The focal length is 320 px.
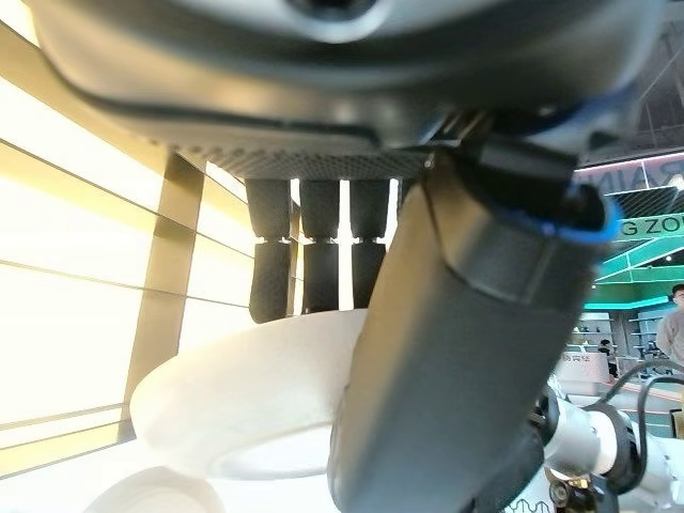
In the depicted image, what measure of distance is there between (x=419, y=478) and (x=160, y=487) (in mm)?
399

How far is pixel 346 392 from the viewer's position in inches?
3.11

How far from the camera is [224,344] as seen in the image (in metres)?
0.092

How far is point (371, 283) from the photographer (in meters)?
0.127

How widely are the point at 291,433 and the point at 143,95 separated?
85mm

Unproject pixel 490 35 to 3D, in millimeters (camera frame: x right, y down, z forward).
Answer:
(16, -29, 39)

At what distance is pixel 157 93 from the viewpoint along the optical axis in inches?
1.88

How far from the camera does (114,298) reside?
0.664 metres

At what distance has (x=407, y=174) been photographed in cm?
7.9

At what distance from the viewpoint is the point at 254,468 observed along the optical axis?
14.7 cm

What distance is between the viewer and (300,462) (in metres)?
0.153

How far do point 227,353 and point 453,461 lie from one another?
6.3 cm

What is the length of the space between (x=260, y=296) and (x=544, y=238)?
0.096 meters

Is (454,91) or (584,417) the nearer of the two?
(454,91)

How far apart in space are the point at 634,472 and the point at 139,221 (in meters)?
0.867

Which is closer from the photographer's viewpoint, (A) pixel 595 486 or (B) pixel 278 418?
(B) pixel 278 418

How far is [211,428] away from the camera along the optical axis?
0.311 ft

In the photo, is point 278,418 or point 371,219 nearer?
point 278,418

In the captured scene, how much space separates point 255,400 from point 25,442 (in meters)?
0.649

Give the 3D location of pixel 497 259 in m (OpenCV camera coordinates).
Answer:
(0.020, -0.002, 0.045)

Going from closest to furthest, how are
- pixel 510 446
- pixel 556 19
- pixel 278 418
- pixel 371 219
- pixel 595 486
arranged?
pixel 556 19, pixel 510 446, pixel 278 418, pixel 371 219, pixel 595 486

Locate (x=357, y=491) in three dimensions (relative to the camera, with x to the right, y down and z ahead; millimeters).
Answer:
(1, 51, 76)

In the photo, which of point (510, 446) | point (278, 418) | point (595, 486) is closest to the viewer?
point (510, 446)
